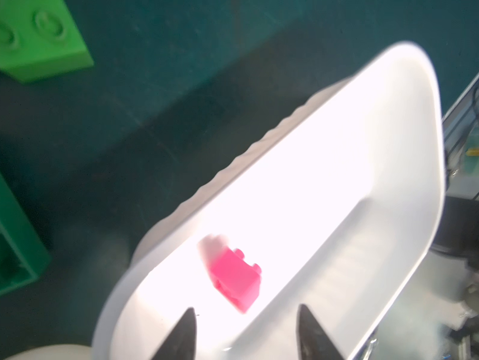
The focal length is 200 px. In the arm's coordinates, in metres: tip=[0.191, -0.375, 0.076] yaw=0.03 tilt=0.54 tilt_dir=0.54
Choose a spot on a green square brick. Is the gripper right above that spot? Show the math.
Green square brick: at (27, 31)
Going straight down, the gripper lands at: (206, 249)
Gap right in the image ~ -0.071 m
Gap up in the image ~ 0.108 m
Image right, in the arm's axes = (cos(yaw), sin(yaw)) = (cos(0.03), sin(0.03)) = (1.000, 0.030)
Image up, in the arm's axes = (-sin(yaw), cos(yaw)) = (-0.030, 1.000)
Move = gap right * image right + gap up * image up = -0.071 * (1.000, 0.030) + 0.108 * (-0.030, 1.000) = (-0.074, 0.106) m
Goal = tip + move = (0.191, -0.375) + (-0.074, 0.106) = (0.117, -0.269) m
Length of the move = sqrt((-0.074)**2 + 0.106**2) = 0.129 m
Lined up (within 0.02 m)? 0.129 >= 0.02, so no
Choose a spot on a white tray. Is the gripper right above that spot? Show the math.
White tray: at (326, 201)
Going straight down, the gripper lands at: (206, 249)
Gap right in the image ~ 0.120 m
Gap up in the image ~ 0.018 m
Image right, in the arm's axes = (cos(yaw), sin(yaw)) = (cos(0.03), sin(0.03)) = (1.000, 0.030)
Image up, in the arm's axes = (-sin(yaw), cos(yaw)) = (-0.030, 1.000)
Move = gap right * image right + gap up * image up = 0.120 * (1.000, 0.030) + 0.018 * (-0.030, 1.000) = (0.119, 0.022) m
Goal = tip + move = (0.191, -0.375) + (0.119, 0.022) = (0.310, -0.353) m
Length of the move = sqrt(0.119**2 + 0.022**2) = 0.121 m
Lined up (within 0.02 m)? 0.121 >= 0.02, so no
